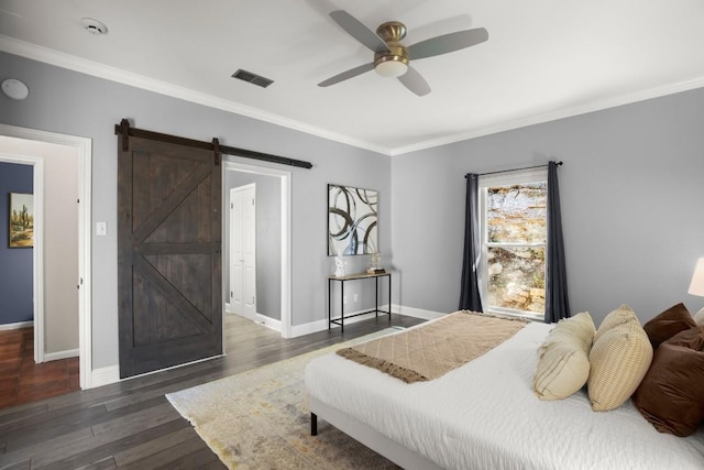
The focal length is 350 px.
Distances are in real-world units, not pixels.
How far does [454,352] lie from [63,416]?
2.82m

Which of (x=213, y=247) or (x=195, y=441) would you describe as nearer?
(x=195, y=441)

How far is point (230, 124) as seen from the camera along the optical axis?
3852 mm

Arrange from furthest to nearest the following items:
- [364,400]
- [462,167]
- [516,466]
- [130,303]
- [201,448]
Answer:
[462,167], [130,303], [201,448], [364,400], [516,466]

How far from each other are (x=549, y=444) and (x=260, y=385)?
233 cm

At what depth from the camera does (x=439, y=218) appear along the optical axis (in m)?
5.17

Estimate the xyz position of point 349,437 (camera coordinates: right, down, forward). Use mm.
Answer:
(-18, 1292, 2215)

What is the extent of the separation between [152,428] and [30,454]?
641 millimetres

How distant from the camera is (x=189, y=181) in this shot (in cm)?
351

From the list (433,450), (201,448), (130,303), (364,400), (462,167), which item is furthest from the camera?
(462,167)

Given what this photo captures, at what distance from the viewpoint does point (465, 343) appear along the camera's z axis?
7.86ft

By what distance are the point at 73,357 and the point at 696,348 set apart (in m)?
5.13

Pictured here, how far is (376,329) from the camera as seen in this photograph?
4.73 m

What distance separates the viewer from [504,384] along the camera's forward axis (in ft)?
5.72

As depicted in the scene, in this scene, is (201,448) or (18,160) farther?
(18,160)

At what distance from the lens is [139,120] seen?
3229mm

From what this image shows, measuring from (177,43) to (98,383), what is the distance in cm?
291

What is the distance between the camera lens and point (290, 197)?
4453 mm

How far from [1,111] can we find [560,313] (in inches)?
215

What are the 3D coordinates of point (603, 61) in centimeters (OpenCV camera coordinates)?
(209, -144, 288)

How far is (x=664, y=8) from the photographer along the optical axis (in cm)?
222

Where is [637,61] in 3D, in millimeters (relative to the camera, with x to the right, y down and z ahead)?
(2376, -1447, 2889)
